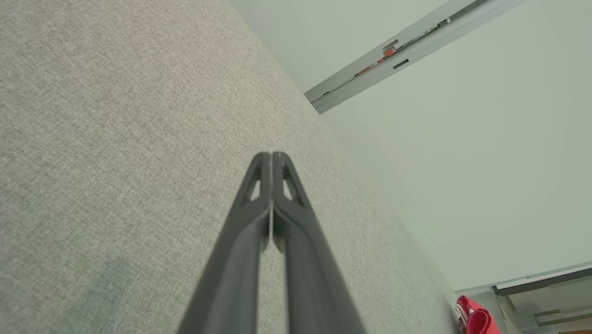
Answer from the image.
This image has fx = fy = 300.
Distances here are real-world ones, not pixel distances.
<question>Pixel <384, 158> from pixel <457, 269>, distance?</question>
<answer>24.0 inches or so.</answer>
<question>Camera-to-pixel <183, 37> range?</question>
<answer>The camera is 9.8 inches from pixel <183, 37>.</answer>
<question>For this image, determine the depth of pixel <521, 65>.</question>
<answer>Its depth is about 27.0 inches.</answer>
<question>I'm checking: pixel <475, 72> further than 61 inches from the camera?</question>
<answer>No</answer>
